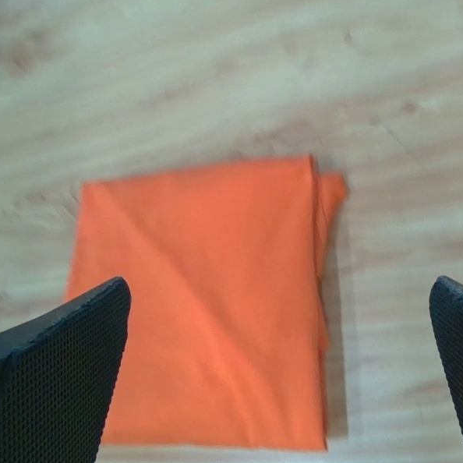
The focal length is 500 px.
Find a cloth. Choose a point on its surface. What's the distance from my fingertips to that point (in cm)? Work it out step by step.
Where the fingertips would meet: pixel (282, 284), depth ≈ 14.9 cm
Cloth: pixel (209, 234), depth ≈ 39.5 cm
Ahead = object depth − fingertip depth = 39.5 − 14.9 = 24.6 cm
Right of the fingertips ≈ -5.8 cm
Down from the fingertips ≈ -1.1 cm
Total distance = √(ahead² + right² + down²) = √(24.6² + (-5.8)² + (-1.1)²) = 25.3 cm
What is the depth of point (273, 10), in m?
0.45
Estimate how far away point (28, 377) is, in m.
0.09
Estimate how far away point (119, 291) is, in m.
0.14
